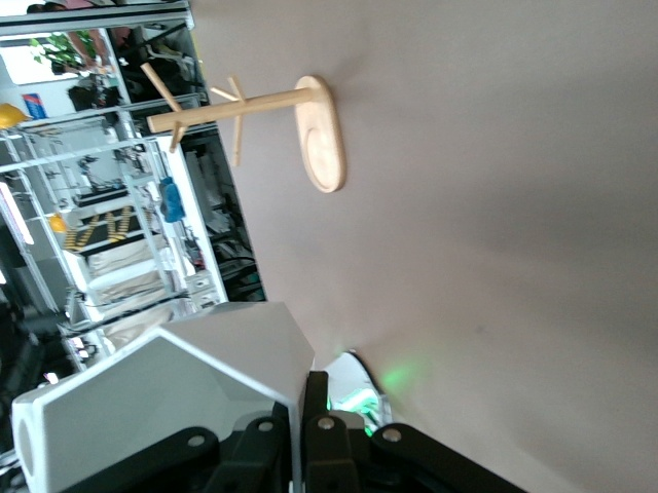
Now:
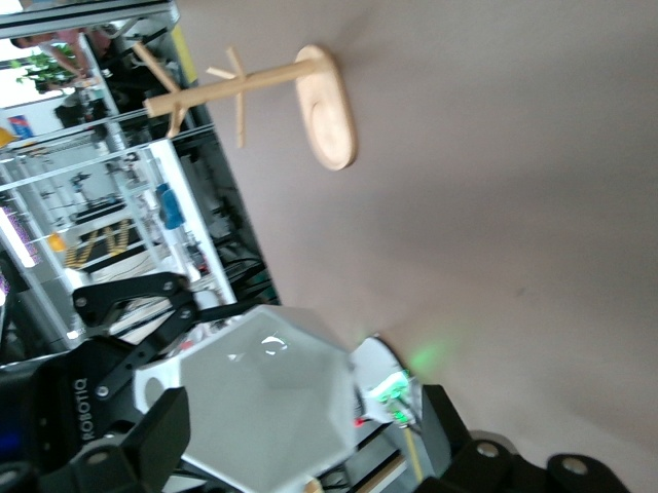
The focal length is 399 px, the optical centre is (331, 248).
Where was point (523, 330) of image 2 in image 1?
[481, 364]
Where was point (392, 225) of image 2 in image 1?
[372, 251]
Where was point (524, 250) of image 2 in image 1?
[484, 292]
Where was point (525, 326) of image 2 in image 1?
[482, 361]
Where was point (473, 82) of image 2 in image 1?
[448, 135]
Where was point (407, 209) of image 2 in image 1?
[386, 238]
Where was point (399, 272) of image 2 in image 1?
[376, 295]
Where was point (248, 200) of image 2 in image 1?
[245, 206]
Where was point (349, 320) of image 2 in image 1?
[329, 333]
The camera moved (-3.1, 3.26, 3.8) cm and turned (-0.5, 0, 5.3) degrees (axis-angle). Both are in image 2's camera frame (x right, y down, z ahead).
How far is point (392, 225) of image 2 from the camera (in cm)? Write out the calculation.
Same point in image 1: (372, 251)
Lens distortion: small
Without the rotation = (372, 251) rotated by (0.5, 0, -5.3) degrees = (372, 244)
Parallax in x = 372 − 392 = -20 px
Pixels from centre = 372 − 331 = 41 px
Depth = (focal length × move right − pixels from centre × move ahead) / parallax = (399 × (-3.1) − 41 × 3.8) / (-20) = (-1236.9 − 155.8) / (-20) = -1392.7 / (-20) = 69.6 cm
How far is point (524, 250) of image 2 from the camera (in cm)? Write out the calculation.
Same point in image 1: (484, 292)
Lens distortion: small
Without the rotation = (484, 292) rotated by (0.5, 0, -5.3) degrees = (487, 274)
Parallax in x = 487 − 524 = -37 px
Pixels from centre = 487 − 331 = 156 px
Depth = (focal length × move right − pixels from centre × move ahead) / parallax = (399 × (-3.1) − 156 × 3.8) / (-37) = (-1236.9 − 592.8) / (-37) = -1829.7 / (-37) = 49.5 cm
